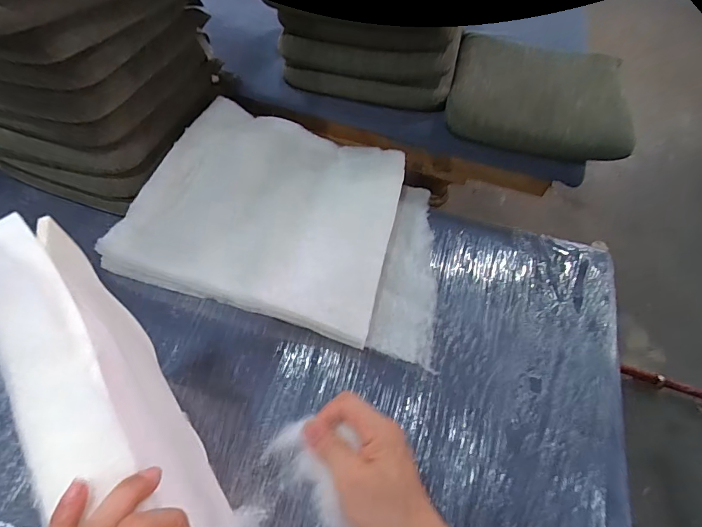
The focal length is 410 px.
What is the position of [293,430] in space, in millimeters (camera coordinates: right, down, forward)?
(-50, 146, 364)

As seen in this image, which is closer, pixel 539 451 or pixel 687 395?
pixel 539 451

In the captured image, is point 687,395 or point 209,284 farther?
point 687,395

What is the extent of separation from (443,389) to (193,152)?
0.74 m

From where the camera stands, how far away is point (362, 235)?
87.9 centimetres

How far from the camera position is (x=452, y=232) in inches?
39.69

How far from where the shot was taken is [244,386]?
0.77m

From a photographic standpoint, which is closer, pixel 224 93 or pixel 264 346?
pixel 264 346

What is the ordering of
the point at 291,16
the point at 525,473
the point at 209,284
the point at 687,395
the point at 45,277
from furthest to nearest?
the point at 687,395
the point at 291,16
the point at 209,284
the point at 525,473
the point at 45,277

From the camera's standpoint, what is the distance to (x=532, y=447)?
742 mm

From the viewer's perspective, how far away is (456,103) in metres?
1.01

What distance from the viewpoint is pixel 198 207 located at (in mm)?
890

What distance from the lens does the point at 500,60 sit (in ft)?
3.59

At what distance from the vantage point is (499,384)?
797 mm

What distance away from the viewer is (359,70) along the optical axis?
102.0 cm

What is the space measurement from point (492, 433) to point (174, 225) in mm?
747

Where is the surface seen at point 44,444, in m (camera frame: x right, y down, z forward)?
(-0.209, 0.123, 0.283)

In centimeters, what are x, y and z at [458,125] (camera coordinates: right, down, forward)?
(26.5, -34.0, 102.2)

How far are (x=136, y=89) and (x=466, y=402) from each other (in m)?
0.91

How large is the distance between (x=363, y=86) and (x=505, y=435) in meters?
0.85

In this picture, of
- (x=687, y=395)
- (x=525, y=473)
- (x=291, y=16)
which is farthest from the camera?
(x=687, y=395)

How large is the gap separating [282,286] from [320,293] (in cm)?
7.7

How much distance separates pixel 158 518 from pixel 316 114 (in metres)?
1.02
